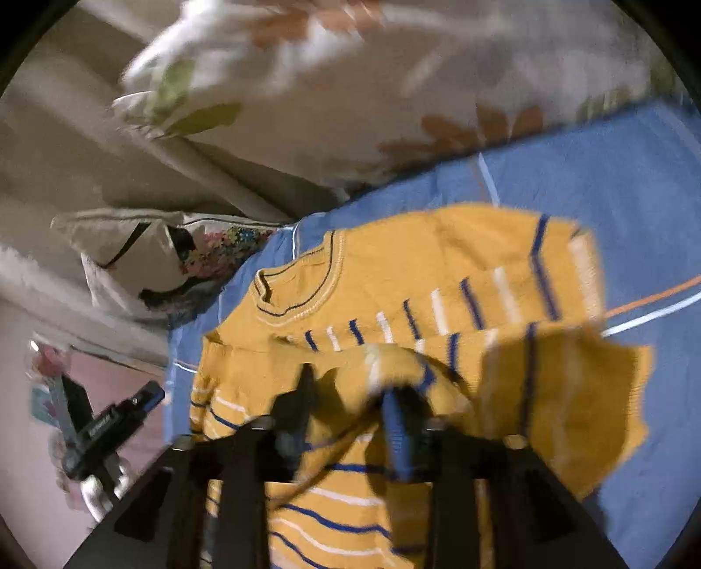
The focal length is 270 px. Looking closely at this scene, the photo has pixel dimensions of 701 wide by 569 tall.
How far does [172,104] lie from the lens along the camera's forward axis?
143 mm

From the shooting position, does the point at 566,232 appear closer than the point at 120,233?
Yes

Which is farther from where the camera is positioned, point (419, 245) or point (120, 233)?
point (120, 233)

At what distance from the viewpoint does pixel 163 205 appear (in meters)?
0.298

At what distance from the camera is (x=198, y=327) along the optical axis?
461 millimetres

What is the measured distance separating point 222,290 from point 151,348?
40.40 inches

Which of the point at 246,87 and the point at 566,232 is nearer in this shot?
the point at 566,232

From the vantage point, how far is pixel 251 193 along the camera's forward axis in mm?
339

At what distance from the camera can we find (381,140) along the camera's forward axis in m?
0.210

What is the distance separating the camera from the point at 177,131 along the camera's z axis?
0.637ft

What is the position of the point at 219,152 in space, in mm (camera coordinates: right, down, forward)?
(-148, -173, 255)

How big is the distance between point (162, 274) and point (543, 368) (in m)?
0.447

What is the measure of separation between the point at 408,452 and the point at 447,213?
0.142 metres

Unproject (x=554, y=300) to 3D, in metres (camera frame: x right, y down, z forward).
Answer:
(0.103, 0.000, 0.105)

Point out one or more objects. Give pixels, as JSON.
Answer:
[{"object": "sweater", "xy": [234, 377]}]

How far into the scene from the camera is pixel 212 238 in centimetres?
34.2

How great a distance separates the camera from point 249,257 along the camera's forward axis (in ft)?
1.309

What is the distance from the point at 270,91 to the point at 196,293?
1.244 ft
